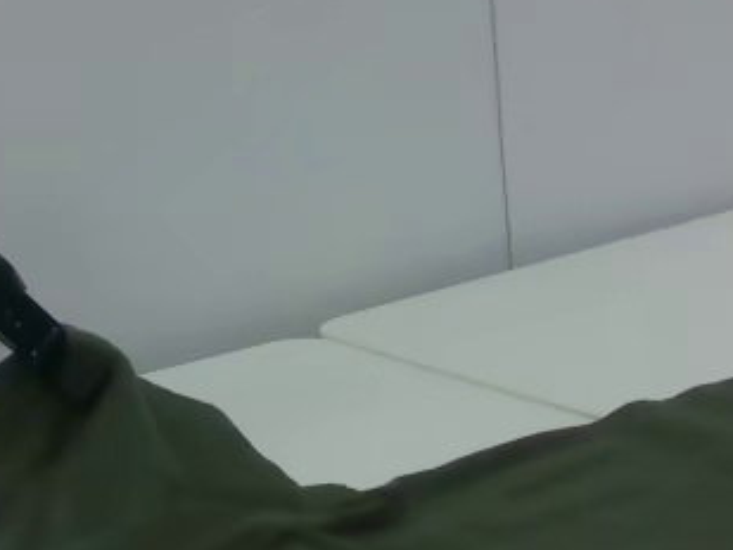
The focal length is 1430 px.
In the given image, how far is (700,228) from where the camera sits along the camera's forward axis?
1.11 meters

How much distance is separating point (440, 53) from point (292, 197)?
0.484ft

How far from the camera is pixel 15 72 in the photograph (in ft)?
2.78

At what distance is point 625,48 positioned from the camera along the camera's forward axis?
1.09 metres

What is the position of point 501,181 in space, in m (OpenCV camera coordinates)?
(0.097, -0.067, 1.052)

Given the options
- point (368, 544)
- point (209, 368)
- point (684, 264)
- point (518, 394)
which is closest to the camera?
point (368, 544)

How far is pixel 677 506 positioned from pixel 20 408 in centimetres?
30.2

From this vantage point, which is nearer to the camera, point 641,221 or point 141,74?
point 141,74

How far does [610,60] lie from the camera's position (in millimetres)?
1083

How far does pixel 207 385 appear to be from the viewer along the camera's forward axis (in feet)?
2.75

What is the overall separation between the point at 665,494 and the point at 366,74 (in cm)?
45.3

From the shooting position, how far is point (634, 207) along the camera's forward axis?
1123 mm

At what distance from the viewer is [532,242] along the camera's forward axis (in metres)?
1.08

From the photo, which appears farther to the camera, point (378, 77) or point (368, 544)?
point (378, 77)

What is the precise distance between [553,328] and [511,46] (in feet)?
0.82

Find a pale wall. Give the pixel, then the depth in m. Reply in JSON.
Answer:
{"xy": [423, 43], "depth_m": 0.997}

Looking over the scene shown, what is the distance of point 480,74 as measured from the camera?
1026mm

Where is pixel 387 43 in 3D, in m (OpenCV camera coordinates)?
(0.014, -0.156, 0.982)
